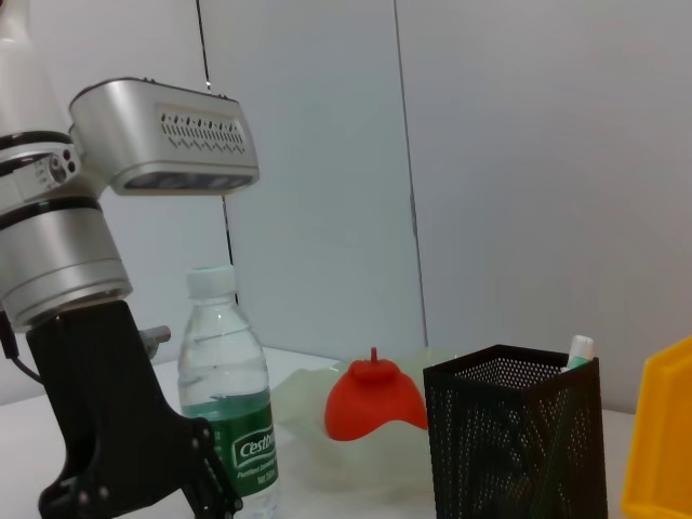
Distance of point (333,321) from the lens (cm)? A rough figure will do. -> The camera is 87 cm from point (333,321).
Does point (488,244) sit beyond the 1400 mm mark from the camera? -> no
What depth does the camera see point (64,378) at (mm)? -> 298 mm, roughly.
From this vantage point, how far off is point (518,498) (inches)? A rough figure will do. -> Roughly 13 in.
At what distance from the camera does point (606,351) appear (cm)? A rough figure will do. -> Roughly 59 cm from the viewpoint.
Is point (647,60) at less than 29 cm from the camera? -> no
